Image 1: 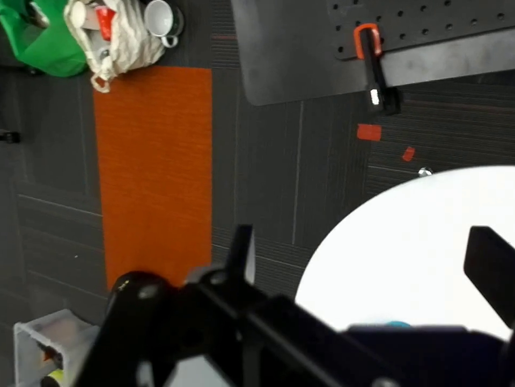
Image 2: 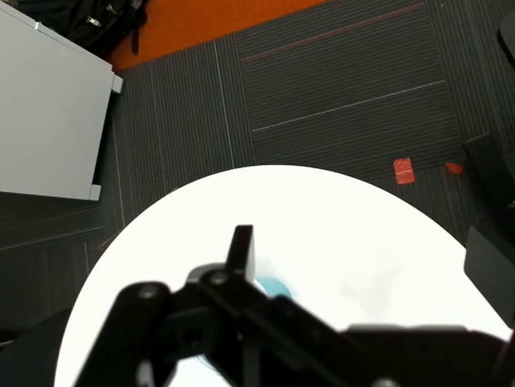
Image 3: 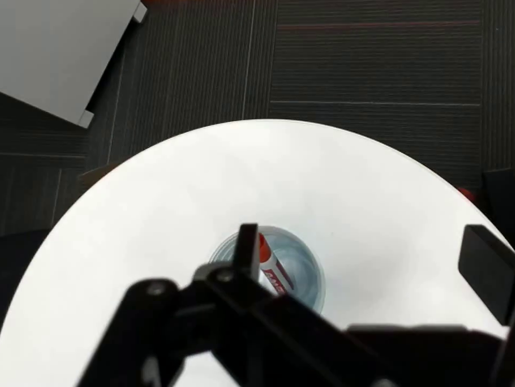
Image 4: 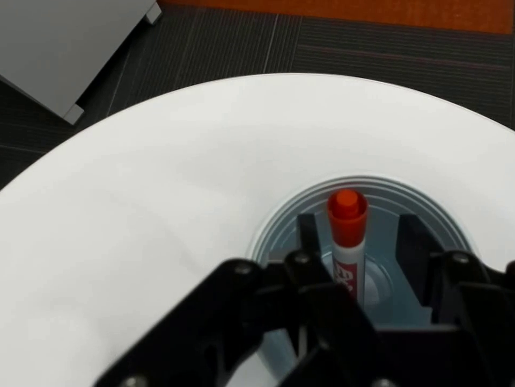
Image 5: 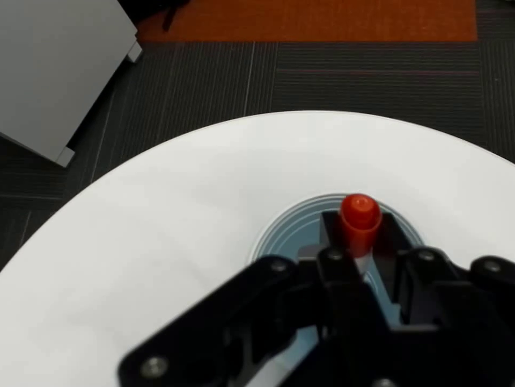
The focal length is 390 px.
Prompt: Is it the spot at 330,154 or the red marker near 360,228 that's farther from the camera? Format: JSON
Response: {"answer": "spot at 330,154"}

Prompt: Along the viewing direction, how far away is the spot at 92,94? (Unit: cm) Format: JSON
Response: {"answer_cm": 118}

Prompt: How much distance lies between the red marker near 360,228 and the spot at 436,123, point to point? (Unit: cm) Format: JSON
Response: {"answer_cm": 105}

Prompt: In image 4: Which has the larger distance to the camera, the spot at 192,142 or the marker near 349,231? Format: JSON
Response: {"answer": "spot at 192,142"}

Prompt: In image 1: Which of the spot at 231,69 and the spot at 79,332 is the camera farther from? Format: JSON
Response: {"answer": "spot at 79,332"}

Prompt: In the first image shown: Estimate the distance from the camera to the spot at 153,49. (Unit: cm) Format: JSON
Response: {"answer_cm": 144}

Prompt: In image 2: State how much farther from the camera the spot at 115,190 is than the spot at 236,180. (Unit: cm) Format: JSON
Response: {"answer_cm": 93}

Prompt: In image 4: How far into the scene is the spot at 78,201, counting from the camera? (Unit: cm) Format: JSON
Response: {"answer_cm": 32}

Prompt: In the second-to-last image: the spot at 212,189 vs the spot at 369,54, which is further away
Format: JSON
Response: {"answer": "spot at 369,54"}

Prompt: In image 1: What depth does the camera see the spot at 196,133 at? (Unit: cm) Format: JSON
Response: {"answer_cm": 150}

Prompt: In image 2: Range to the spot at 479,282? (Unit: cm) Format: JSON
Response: {"answer_cm": 14}

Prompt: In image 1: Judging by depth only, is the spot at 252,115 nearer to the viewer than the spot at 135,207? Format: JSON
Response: {"answer": true}

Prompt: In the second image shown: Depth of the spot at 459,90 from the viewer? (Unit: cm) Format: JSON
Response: {"answer_cm": 108}

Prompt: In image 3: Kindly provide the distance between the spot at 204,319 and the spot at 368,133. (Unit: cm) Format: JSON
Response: {"answer_cm": 108}

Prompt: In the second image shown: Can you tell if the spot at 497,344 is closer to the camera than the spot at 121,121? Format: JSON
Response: {"answer": true}

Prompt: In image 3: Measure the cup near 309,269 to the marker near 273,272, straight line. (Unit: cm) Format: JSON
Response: {"answer_cm": 4}

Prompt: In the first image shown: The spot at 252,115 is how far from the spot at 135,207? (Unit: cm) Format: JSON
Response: {"answer_cm": 70}

